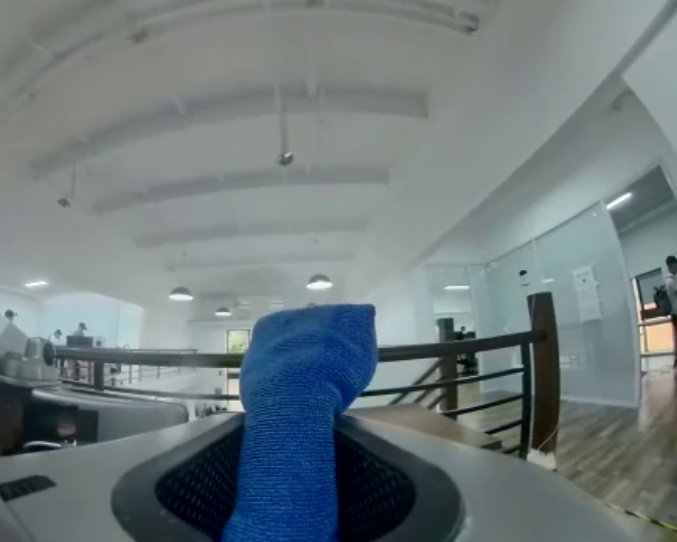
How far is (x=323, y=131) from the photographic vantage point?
2.863 m

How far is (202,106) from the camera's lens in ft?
6.948

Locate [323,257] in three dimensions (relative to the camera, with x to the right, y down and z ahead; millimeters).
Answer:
(-354, -347, 5819)

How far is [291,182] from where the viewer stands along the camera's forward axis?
3.592 meters

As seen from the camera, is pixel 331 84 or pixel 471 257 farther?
pixel 471 257

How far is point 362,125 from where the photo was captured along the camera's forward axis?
283.4cm

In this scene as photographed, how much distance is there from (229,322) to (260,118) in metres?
5.522

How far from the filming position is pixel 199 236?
4230mm

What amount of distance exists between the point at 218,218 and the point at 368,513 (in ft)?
15.457

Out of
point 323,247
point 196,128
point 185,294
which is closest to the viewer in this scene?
point 196,128

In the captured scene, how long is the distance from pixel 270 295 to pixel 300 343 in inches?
259.02

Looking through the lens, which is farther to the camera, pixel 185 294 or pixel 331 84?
pixel 185 294

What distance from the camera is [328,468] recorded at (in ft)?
0.253

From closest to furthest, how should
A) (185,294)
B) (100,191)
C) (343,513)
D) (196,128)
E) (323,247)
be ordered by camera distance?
(343,513) < (196,128) < (100,191) < (185,294) < (323,247)

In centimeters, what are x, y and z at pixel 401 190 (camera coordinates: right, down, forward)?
(99.5, -125.6, 368.4)

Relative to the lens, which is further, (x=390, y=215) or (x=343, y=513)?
(x=390, y=215)

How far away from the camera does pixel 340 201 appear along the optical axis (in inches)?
166.60

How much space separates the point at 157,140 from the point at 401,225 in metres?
3.623

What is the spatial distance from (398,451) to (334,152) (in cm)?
363.5

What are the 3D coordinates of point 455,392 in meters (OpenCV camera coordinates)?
(1.415, 1.347, 2.470)

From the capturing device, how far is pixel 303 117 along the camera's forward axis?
250.0 centimetres

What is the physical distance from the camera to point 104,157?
2.125 m

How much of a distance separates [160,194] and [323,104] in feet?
9.406
